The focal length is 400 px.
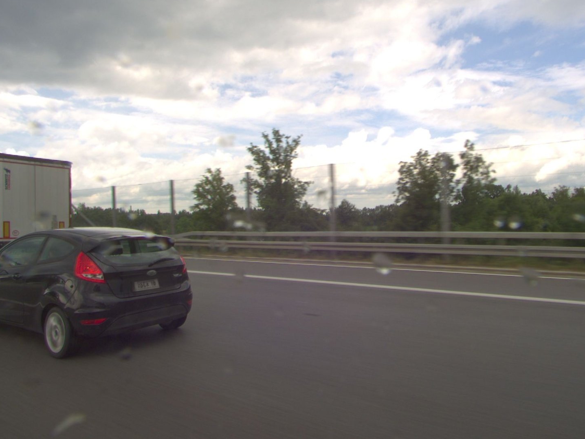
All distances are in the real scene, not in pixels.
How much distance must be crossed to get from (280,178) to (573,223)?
85.5ft

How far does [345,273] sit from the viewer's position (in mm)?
11972

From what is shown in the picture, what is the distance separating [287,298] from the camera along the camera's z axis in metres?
8.20

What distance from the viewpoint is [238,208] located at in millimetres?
43825

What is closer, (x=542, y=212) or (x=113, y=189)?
(x=113, y=189)

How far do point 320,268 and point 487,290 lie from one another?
6.18 meters

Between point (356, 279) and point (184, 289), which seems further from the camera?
point (356, 279)

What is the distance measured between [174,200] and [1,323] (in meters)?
19.1

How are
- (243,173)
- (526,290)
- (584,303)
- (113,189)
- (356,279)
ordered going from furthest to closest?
(113,189)
(243,173)
(356,279)
(526,290)
(584,303)

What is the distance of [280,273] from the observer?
40.2 ft

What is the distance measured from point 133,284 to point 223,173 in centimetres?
4186

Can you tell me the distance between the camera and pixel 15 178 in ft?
46.3

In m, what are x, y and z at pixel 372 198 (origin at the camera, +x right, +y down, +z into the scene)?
(3.36, -0.85, 16.43)

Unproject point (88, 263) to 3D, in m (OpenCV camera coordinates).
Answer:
(-2.25, 0.47, 4.62)

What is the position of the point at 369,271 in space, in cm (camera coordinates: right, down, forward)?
(242, 157, 1241)

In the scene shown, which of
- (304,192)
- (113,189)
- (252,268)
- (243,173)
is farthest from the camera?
(304,192)

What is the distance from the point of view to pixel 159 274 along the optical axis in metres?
4.05

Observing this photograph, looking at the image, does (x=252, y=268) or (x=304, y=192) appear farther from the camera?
(x=304, y=192)

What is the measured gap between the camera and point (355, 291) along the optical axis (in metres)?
8.76

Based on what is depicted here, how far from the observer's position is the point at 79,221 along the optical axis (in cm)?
1620

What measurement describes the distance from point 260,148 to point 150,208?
17.4 m

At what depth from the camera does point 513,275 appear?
36.7 feet

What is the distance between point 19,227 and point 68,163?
280 cm
